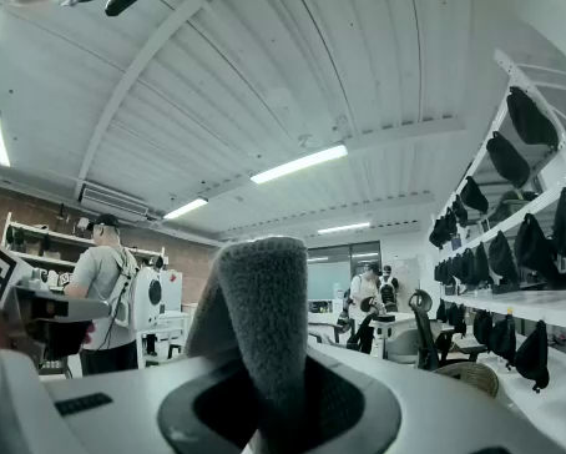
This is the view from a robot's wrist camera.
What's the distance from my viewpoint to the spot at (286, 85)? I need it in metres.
1.55 m.
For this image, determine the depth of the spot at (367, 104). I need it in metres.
1.67 m.
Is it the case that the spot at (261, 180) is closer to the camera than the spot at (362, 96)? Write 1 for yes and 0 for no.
0
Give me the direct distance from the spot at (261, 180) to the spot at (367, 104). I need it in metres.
1.48 m.
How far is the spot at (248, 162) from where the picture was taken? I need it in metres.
2.64 m.
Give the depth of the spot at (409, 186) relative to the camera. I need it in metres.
3.03 m.
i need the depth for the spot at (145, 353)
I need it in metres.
2.33 m.
